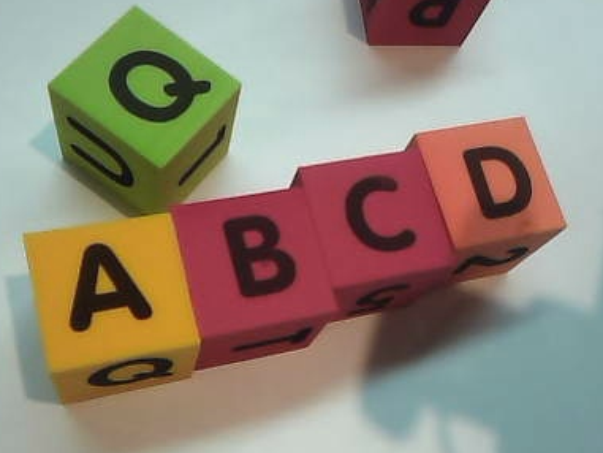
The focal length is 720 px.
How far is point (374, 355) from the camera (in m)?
0.306
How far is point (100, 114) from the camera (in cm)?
25.9
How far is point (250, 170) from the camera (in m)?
0.321
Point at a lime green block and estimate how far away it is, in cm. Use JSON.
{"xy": [144, 108], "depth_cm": 26.4}
